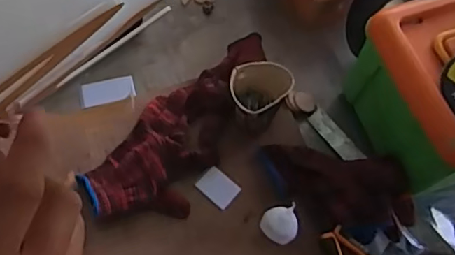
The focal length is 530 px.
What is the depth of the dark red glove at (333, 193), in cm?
68.8
